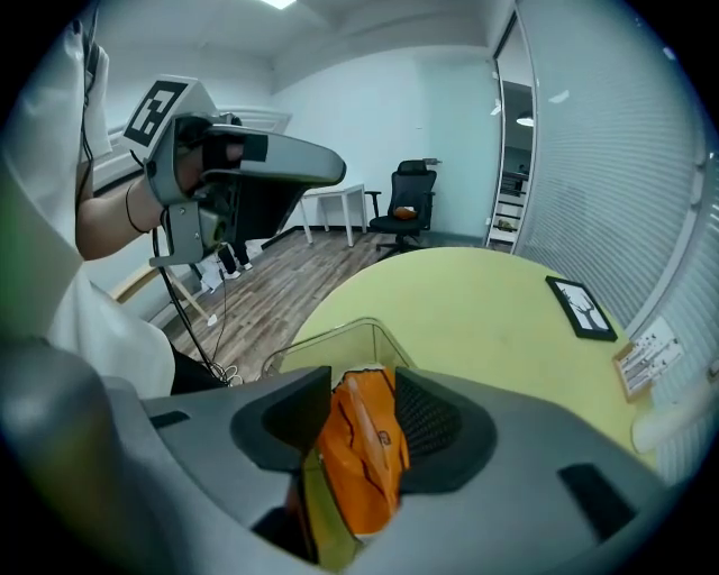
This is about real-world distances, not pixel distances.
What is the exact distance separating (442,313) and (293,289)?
1.620 metres

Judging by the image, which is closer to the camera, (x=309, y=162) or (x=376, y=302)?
(x=309, y=162)

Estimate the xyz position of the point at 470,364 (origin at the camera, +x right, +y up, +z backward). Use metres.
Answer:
(0.171, -0.124, -0.220)

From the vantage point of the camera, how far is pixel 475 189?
5.193 feet

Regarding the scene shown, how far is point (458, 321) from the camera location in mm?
285

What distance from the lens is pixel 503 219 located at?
196.9 centimetres

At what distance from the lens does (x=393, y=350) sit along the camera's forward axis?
163mm

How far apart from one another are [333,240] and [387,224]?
118.0cm

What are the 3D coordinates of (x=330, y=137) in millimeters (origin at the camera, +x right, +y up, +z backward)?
(-400, 2015, -1842)

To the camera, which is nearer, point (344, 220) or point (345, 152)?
point (345, 152)

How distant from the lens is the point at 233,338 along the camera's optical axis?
1214mm

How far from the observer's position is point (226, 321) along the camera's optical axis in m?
1.372

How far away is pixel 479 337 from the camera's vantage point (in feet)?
0.824

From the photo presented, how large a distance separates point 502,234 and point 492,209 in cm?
66.6

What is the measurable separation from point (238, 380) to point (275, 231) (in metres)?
1.293

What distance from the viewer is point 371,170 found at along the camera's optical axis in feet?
6.442

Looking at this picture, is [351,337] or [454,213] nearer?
[351,337]

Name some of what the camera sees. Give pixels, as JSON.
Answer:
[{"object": "orange pack", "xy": [357, 473]}]
